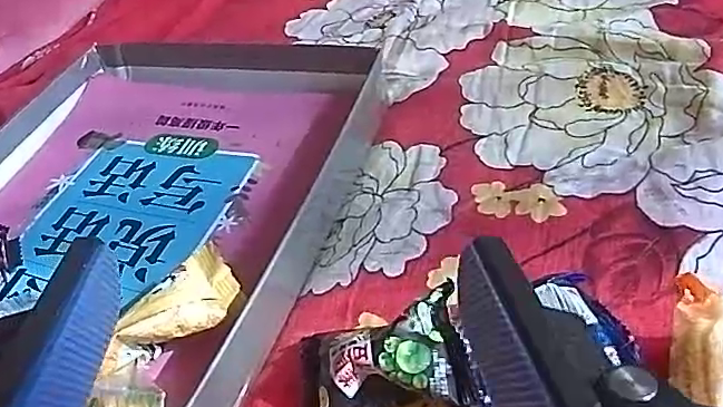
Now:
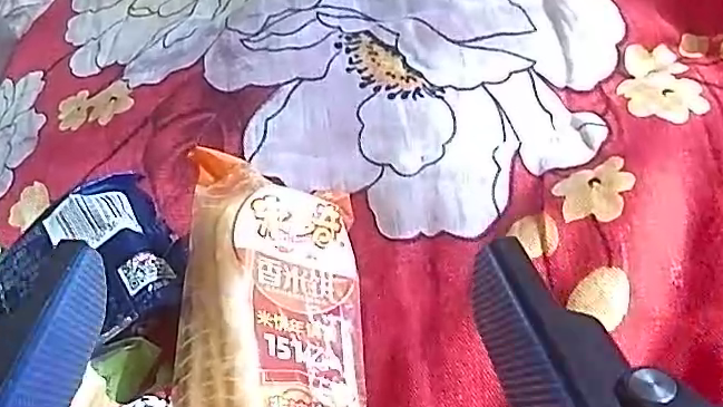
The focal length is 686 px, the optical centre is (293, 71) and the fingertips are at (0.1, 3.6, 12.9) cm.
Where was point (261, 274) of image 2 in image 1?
out of view
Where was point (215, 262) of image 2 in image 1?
[707, 366]
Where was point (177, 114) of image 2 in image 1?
[614, 233]
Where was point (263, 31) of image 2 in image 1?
[691, 183]
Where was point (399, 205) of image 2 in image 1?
out of view
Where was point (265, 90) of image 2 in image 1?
[695, 233]
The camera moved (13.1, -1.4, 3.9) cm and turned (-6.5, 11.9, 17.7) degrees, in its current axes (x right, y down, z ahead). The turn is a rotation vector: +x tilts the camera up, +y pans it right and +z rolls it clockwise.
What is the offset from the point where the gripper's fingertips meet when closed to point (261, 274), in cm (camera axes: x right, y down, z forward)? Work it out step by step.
Same point in image 1: out of view, so can't triangulate
Depth: about 16.3 cm
Right of the camera: about -0.8 cm
Down from the camera: about 5.0 cm
From the fingertips = (right, down, depth) - fingertips = (-0.8, 5.0, 16.3) - (0.1, 3.6, 12.9) = (-0.9, 1.4, 3.4) cm
Between the fingers? no
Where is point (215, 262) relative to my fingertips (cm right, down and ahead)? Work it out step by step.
Same point in image 1: (707, 366)
Lens distortion: too large to triangulate
Depth: about 16.7 cm
Right of the camera: about -2.0 cm
Down from the camera: about 4.8 cm
From the fingertips = (right, down, depth) - fingertips = (-2.0, 4.8, 16.7) - (0.1, 3.6, 12.9) = (-2.1, 1.2, 3.8) cm
Between the fingers? no
